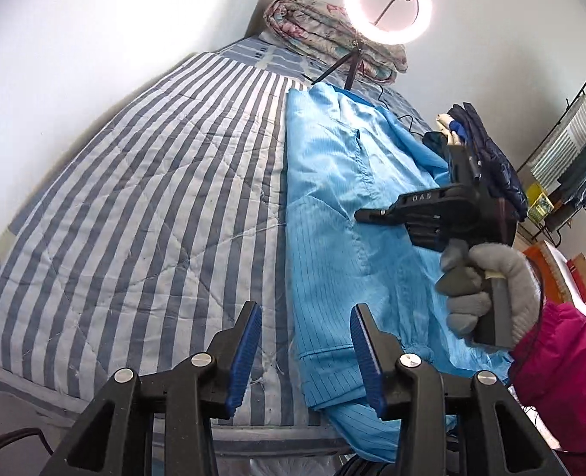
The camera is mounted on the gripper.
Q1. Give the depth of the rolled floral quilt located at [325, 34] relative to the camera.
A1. 0.961 meters

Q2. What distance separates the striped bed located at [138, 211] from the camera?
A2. 0.215 meters

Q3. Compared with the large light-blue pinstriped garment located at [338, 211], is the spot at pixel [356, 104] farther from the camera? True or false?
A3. true

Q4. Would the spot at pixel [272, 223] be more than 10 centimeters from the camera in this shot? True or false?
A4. true

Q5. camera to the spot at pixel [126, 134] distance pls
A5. 0.265 meters

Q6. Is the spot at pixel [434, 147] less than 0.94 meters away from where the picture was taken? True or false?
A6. true

